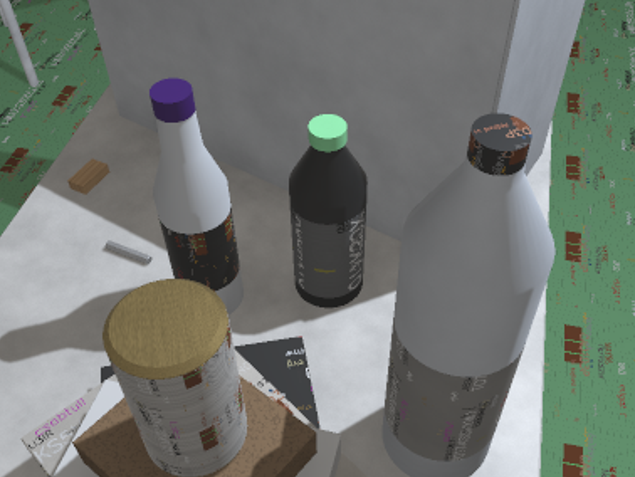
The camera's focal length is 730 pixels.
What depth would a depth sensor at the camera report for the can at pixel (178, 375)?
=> 14.5 inches.
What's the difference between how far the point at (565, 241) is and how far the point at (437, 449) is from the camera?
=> 50.4 inches.
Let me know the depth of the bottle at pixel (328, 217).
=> 23.3 inches.
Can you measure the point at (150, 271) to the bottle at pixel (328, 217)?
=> 8.5 inches.
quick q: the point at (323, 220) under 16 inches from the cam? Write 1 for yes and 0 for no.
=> 0
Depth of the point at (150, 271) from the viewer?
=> 28.1 inches.
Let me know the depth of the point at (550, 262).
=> 15.8 inches.
